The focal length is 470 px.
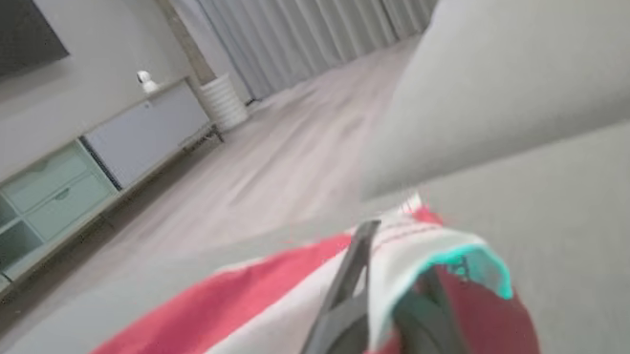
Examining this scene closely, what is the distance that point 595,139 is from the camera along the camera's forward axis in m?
0.347

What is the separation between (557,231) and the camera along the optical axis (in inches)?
10.47

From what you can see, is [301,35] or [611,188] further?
[301,35]

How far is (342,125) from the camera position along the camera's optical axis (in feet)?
7.357

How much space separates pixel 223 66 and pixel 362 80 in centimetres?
152.3

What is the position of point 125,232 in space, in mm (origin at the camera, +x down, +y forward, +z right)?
(270, 2397, -897)

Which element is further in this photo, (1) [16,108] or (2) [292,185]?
(1) [16,108]

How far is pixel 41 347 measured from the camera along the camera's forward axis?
55.9 cm

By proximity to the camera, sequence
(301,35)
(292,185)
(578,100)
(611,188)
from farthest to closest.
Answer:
1. (301,35)
2. (292,185)
3. (578,100)
4. (611,188)

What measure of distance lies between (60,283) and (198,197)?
666 millimetres

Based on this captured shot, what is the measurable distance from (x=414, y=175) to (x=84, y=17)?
294.8cm

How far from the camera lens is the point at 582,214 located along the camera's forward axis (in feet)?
0.881

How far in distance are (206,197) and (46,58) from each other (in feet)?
3.883

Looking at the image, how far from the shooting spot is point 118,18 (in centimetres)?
317.3

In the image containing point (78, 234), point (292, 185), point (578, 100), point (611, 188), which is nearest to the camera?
point (611, 188)

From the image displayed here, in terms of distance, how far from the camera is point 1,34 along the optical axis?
2.492 metres

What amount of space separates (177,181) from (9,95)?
89.1 cm

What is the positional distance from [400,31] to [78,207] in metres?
2.513

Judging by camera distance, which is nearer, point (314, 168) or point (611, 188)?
point (611, 188)

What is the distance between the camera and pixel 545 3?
851mm

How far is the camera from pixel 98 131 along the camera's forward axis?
2481 millimetres

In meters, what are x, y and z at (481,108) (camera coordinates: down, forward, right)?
(-0.089, 0.588, 0.214)

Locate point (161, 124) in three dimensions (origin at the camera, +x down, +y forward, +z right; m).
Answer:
(-0.295, 2.845, -0.862)
